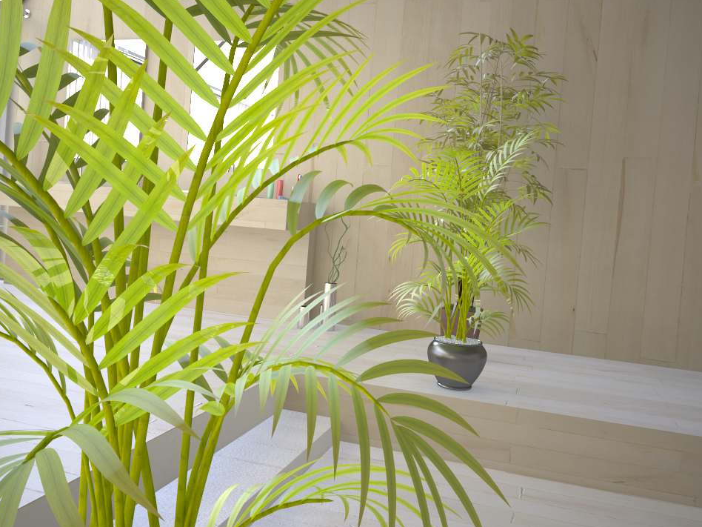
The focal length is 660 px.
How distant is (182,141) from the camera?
4.58 metres

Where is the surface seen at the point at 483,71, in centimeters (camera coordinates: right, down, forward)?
(81, -117, 395)

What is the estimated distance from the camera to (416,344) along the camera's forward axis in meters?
3.83

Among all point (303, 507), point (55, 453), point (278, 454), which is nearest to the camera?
point (55, 453)

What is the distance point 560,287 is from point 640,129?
1.01 metres

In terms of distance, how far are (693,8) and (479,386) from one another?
2464mm

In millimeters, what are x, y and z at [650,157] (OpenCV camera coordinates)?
(1701, -602, 3701)

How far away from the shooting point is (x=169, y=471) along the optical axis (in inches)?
82.4

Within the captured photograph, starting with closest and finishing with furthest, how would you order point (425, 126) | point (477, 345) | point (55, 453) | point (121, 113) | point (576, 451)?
point (55, 453) → point (121, 113) → point (576, 451) → point (477, 345) → point (425, 126)

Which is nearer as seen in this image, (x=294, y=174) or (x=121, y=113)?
(x=121, y=113)

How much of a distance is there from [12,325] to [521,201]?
361cm

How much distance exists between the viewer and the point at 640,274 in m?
3.75

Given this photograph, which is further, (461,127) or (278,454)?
(461,127)

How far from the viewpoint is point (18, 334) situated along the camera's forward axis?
0.60 meters

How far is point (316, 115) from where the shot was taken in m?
4.28

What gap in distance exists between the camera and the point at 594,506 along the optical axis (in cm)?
242

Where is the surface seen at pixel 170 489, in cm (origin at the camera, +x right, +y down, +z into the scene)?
(-56, 70, 206)

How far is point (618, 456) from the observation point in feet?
8.39

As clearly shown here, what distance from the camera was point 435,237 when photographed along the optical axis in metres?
4.09

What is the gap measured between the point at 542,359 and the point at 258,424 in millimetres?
1722

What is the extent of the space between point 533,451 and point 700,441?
0.60m

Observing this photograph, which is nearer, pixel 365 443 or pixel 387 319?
pixel 365 443

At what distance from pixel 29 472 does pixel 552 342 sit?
372 cm
